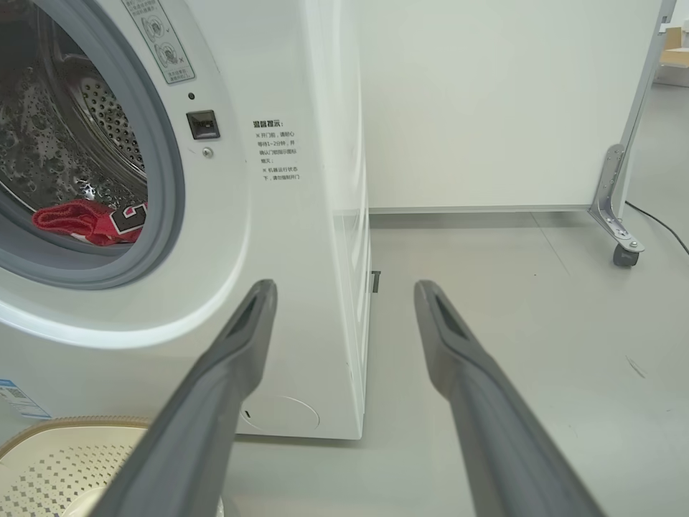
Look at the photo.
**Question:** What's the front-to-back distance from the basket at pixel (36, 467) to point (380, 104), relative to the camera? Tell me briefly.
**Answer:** Estimated 14.6 inches.

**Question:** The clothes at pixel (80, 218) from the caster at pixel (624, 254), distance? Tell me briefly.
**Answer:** About 39.2 inches apart.

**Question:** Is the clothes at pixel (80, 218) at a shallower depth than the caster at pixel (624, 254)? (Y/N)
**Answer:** Y

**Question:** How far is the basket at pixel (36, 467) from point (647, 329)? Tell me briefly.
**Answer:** My estimate is 38.4 inches.

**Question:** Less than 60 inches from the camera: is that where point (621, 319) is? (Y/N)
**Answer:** Y

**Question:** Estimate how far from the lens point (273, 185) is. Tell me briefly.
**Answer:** Its depth is about 10.5 inches.

